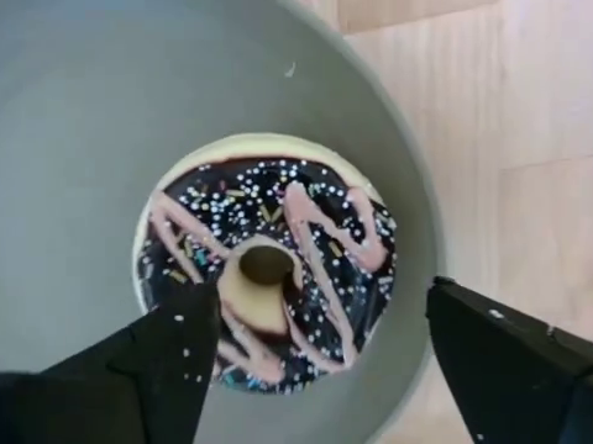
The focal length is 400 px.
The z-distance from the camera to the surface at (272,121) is 12.8 centimeters.
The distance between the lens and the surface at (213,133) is 12.7 centimeters.
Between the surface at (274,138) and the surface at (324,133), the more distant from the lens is the surface at (324,133).
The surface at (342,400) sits 15.5 centimeters from the camera.
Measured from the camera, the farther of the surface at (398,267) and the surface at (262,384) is the surface at (398,267).
